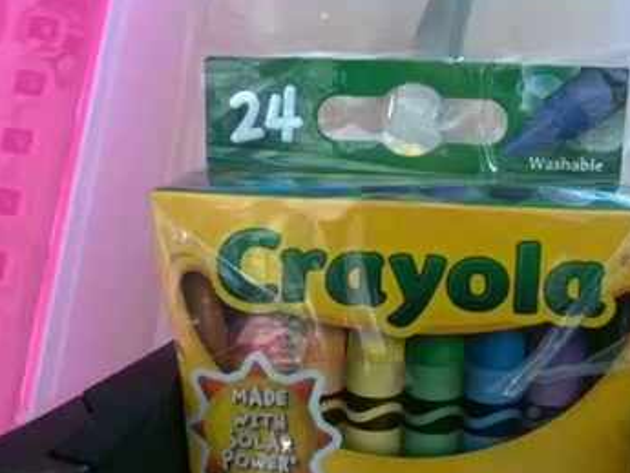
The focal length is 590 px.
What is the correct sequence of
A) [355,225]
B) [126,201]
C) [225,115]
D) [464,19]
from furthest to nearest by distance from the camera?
[464,19]
[126,201]
[225,115]
[355,225]

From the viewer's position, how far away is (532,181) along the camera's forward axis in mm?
88

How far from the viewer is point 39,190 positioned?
159 millimetres

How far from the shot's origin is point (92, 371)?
0.133 meters

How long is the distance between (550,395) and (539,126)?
39 mm

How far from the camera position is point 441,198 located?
0.250 ft

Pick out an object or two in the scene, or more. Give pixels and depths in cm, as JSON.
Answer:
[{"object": "yellow-green crayon box", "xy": [422, 362], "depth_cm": 7.6}]

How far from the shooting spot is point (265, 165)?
0.093 meters

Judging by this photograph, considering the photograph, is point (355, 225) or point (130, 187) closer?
point (355, 225)

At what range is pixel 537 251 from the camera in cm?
7.3

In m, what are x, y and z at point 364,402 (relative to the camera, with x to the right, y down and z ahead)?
(0.007, 0.022, 0.077)

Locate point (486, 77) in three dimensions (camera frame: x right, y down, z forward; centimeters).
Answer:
(2.6, -2.4, 8.8)

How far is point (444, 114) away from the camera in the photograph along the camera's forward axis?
0.089 meters

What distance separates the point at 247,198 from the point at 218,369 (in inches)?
0.92

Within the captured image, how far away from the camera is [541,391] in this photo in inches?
2.96

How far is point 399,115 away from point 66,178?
0.104 metres

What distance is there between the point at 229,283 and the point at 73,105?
0.360 ft

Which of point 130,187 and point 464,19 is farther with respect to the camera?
point 464,19
